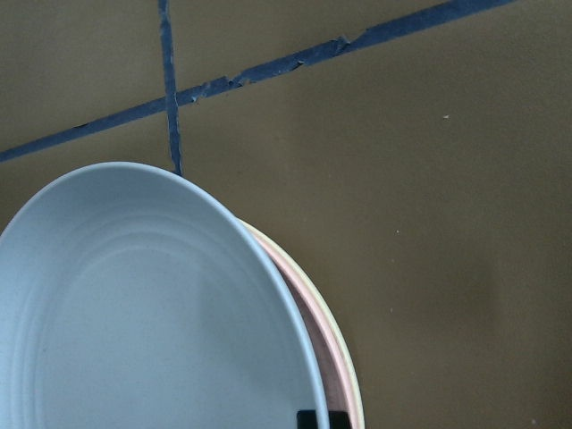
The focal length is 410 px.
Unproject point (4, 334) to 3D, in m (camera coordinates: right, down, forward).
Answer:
(-0.163, 0.070, 0.237)

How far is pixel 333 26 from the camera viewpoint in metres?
0.23

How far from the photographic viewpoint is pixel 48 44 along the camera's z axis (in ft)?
1.16

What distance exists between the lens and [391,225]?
8.43 inches

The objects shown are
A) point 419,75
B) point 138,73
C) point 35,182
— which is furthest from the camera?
point 35,182

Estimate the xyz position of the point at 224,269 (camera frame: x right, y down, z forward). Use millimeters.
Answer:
(-32, 29, 212)

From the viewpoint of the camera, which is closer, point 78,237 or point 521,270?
point 521,270

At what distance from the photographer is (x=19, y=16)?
14.87 inches

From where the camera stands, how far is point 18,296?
9.31 inches

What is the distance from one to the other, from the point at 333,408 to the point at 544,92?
0.571ft

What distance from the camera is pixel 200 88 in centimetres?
27.4

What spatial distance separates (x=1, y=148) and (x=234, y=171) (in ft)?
0.88

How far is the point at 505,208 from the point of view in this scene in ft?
0.62

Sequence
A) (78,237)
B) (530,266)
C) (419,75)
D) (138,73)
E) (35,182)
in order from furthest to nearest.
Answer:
(35,182), (138,73), (78,237), (419,75), (530,266)

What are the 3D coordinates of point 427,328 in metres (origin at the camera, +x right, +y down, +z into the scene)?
(0.070, 0.057, 0.205)

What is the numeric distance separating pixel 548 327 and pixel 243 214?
168 mm

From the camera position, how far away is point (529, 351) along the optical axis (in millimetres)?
185

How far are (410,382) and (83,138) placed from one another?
11.56 inches

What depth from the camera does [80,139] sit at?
13.02 inches

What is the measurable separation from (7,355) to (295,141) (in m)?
0.21

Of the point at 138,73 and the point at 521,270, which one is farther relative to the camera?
the point at 138,73

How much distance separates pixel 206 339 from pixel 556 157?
0.598ft

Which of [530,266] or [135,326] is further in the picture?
[135,326]
